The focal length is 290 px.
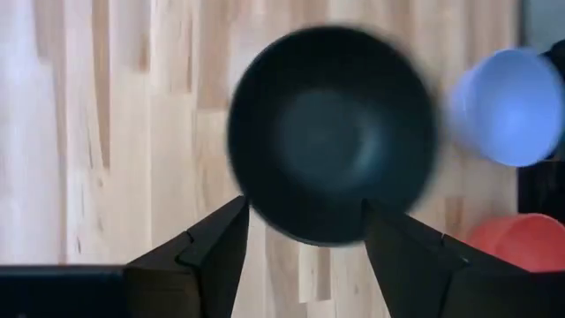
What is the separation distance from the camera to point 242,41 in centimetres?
34.8

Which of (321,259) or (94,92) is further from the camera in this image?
(321,259)

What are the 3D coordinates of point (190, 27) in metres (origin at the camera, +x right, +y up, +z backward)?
(-0.111, 0.157, -0.334)

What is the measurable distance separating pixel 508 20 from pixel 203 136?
0.494 metres

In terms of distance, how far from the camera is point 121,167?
319 mm

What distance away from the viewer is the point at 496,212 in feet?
1.456

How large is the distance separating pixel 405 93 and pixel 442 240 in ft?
0.700

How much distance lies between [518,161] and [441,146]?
3.58 inches

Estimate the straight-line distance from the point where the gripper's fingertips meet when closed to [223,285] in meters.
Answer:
0.045

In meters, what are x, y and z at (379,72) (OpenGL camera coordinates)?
(0.085, 0.080, -0.256)

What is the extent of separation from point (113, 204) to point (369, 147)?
0.937 feet

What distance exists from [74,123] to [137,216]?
0.400ft

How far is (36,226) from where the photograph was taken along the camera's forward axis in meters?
0.302

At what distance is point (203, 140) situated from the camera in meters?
0.339

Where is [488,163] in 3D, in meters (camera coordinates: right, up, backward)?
(0.315, -0.003, -0.437)

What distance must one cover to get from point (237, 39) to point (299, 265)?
29.4 cm

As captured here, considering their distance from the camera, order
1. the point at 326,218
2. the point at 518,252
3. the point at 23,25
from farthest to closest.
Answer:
the point at 518,252
the point at 23,25
the point at 326,218

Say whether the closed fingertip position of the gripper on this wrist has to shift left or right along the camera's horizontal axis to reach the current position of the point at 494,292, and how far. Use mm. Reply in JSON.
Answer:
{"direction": "right", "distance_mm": 27}

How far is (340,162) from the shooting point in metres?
0.290

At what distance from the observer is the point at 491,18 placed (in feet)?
1.422

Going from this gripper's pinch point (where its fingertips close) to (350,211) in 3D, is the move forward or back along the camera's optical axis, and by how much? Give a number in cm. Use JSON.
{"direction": "forward", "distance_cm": 15.3}

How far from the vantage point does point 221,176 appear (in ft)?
1.130

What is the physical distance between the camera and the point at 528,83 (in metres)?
0.390

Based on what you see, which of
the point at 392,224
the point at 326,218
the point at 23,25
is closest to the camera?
the point at 392,224

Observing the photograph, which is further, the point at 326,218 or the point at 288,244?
the point at 288,244

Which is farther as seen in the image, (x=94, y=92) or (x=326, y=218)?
(x=94, y=92)

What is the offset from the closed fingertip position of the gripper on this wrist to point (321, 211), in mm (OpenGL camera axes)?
(24, -27, -155)
